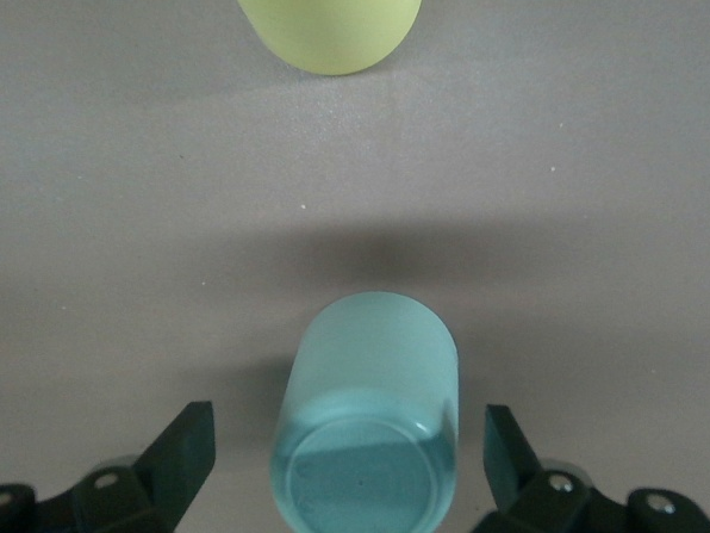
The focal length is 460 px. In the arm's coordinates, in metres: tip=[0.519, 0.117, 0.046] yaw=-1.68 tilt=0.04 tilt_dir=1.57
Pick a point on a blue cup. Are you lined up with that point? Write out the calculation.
Blue cup: pixel (363, 460)
Spot straight below the gripper: (353, 416)
Gap right in the image ≈ 0.006 m
Gap up in the image ≈ 0.007 m (measured in the arm's xy plane; from this camera angle, the point appears below the landing spot)
Image right, in the arm's axes = (cos(yaw), sin(yaw)) = (cos(-1.68), sin(-1.68)) = (-0.109, -0.994)
Image up, in the arm's axes = (-sin(yaw), cos(yaw)) = (0.994, -0.109)
Move = gap right × image right + gap up × image up = 0.006 × (-0.109, -0.994) + 0.007 × (0.994, -0.109) = (0.006, -0.007) m
New position = tip + move = (0.519, 0.117) + (0.006, -0.007) = (0.525, 0.110) m
Length of the move = √(0.006² + (-0.007)²) = 0.009 m
Lined up (within 0.02 m)? 0.009 < 0.02, so yes
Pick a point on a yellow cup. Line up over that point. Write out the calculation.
Yellow cup: pixel (331, 17)
Spot straight below the gripper: (353, 416)
Gap right in the image ≈ -0.005 m
Gap up in the image ≈ 0.135 m
Image right, in the arm's axes = (cos(yaw), sin(yaw)) = (cos(-1.68), sin(-1.68)) = (-0.109, -0.994)
Image up, in the arm's axes = (-sin(yaw), cos(yaw)) = (0.994, -0.109)
Move = gap right × image right + gap up × image up = -0.005 × (-0.109, -0.994) + 0.135 × (0.994, -0.109) = (0.135, -0.010) m
New position = tip + move = (0.519, 0.117) + (0.135, -0.010) = (0.654, 0.107) m
Length of the move = √(0.135² + (-0.010)²) = 0.135 m
Lined up to begin with (within 0.02 m)? 0.135 ≥ 0.02, so no
